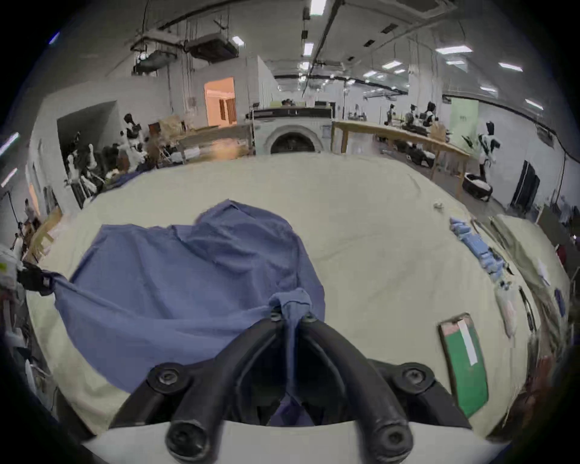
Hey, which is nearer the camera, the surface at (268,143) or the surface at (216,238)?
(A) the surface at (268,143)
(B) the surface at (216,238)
(B)
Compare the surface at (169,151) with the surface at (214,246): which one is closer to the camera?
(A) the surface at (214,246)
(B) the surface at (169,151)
(A)
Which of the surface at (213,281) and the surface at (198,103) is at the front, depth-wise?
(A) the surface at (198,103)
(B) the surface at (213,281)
(B)
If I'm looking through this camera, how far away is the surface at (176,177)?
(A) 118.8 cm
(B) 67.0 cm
(B)
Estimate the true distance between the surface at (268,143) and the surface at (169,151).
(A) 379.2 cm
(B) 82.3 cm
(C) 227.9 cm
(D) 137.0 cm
(A)
